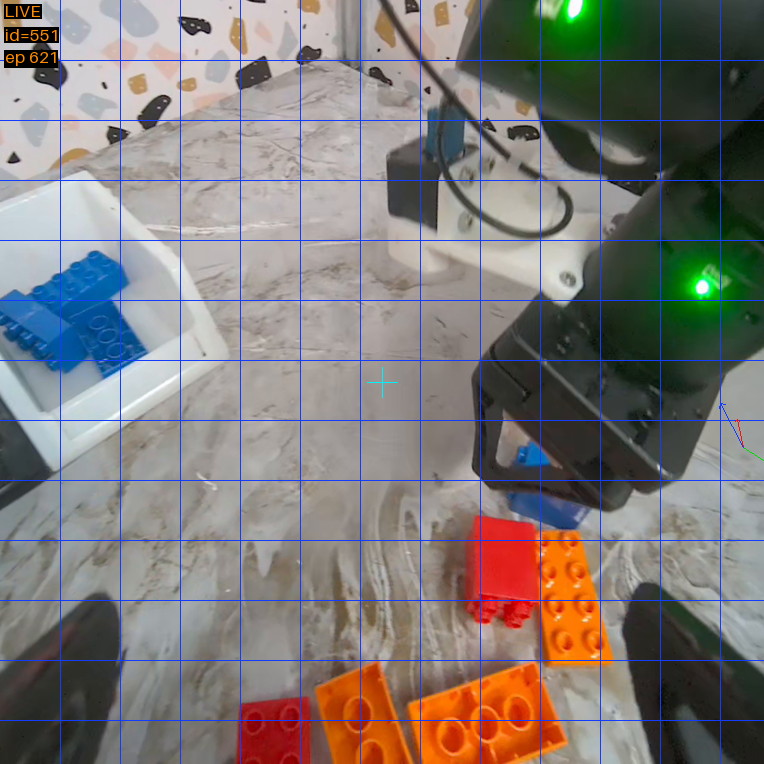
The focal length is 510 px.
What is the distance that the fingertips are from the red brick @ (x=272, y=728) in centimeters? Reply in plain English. Close to 18.0 centimetres.
